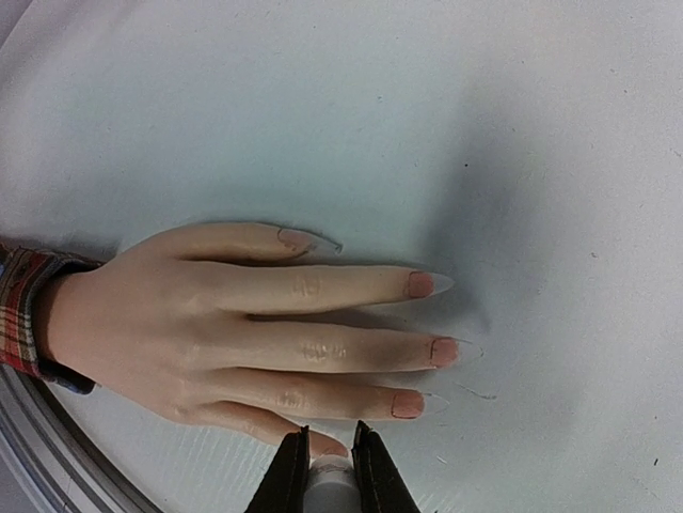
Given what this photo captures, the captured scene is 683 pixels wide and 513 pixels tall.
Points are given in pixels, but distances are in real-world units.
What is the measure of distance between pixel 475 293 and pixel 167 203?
159 millimetres

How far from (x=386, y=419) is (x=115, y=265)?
5.24 inches

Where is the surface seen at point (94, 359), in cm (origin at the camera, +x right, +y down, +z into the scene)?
(-10.7, 4.6, 13.7)

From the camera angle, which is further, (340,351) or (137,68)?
(137,68)

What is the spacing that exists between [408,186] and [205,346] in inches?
4.07

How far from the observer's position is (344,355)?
0.399ft

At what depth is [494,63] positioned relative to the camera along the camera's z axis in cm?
15.0

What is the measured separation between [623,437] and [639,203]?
10.3 centimetres

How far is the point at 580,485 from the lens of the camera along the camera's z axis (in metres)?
0.112

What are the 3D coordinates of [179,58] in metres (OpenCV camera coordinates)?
(-0.101, -0.130, 0.202)

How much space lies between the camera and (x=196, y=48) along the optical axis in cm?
20.0

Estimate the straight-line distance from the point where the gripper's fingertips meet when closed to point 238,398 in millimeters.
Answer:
50

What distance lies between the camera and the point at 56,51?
0.263 m

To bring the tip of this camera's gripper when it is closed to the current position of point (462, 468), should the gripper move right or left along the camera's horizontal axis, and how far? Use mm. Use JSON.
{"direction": "right", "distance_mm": 50}

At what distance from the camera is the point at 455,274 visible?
14.1 cm

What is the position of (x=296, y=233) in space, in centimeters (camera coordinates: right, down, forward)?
(-1.6, -1.0, 15.1)

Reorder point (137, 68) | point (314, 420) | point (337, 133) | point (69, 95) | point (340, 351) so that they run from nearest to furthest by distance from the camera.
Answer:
point (340, 351) < point (314, 420) < point (337, 133) < point (137, 68) < point (69, 95)

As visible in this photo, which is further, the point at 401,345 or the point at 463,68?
the point at 463,68

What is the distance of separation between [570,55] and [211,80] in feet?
0.649

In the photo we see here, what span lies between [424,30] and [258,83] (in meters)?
0.092

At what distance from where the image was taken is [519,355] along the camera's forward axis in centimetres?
13.0

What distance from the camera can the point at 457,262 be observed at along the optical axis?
142 millimetres

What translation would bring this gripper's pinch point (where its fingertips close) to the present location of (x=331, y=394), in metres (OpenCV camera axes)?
(-0.003, -0.003, 0.031)

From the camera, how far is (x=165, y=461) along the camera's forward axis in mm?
160

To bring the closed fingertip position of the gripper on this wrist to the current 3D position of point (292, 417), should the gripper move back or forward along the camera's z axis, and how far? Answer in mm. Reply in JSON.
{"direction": "forward", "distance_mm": 40}

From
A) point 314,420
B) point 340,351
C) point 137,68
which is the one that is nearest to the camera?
point 340,351
